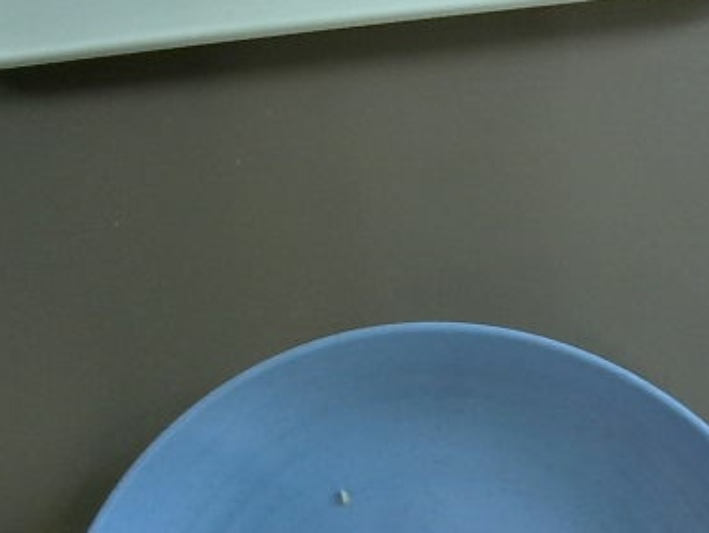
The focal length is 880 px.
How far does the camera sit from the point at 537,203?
0.278m

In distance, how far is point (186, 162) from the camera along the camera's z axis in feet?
0.972

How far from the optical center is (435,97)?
0.939 feet

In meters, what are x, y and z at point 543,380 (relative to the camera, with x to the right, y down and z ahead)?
(0.054, 0.033, 0.249)

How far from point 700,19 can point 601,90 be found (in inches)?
1.52

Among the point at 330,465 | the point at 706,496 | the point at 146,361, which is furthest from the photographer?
the point at 146,361

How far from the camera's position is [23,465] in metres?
0.293

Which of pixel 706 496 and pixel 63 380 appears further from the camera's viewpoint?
pixel 63 380

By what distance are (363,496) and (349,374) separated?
0.041 meters

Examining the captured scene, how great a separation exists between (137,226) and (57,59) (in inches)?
2.48

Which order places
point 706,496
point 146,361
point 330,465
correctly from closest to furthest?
point 706,496, point 330,465, point 146,361

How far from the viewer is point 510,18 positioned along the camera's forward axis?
28.6 centimetres

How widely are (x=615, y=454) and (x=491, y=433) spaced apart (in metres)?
0.036

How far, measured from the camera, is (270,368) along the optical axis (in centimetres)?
25.1

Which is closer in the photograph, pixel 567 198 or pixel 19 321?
pixel 567 198

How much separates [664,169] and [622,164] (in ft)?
0.043

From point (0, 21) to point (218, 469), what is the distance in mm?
174

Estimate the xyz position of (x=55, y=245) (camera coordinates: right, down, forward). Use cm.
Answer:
(-10.0, -0.7, 30.0)

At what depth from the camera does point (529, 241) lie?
27.7cm

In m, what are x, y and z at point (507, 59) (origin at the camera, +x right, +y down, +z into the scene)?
(0.050, -0.068, 0.284)

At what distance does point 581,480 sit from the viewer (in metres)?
0.258

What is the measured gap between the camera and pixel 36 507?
29.1cm
